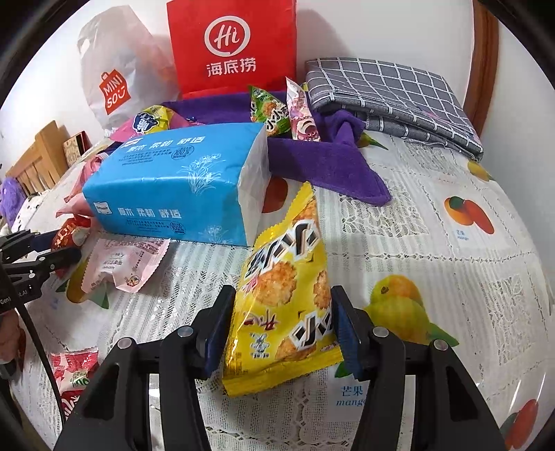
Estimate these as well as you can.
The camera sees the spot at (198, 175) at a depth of 0.111 m.
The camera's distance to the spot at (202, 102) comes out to 0.328 m.
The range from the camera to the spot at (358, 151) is 0.169 m.
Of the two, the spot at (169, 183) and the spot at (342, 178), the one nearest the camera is the spot at (169, 183).
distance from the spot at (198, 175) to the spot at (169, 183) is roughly 0.020 m
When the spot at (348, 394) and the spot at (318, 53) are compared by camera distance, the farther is the spot at (318, 53).
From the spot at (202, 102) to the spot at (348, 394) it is 0.455 m.
